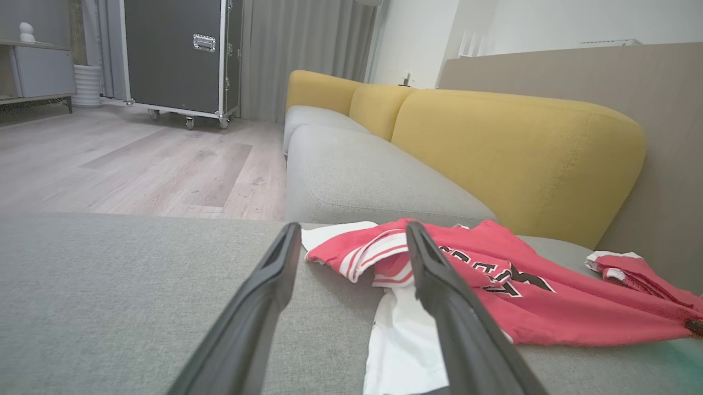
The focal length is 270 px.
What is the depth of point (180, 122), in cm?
246.8
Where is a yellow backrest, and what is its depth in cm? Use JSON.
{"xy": [542, 155], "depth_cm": 69.8}
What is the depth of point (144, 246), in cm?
28.6
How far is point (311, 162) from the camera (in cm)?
83.6
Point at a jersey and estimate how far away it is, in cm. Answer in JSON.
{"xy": [552, 306], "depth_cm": 28.1}
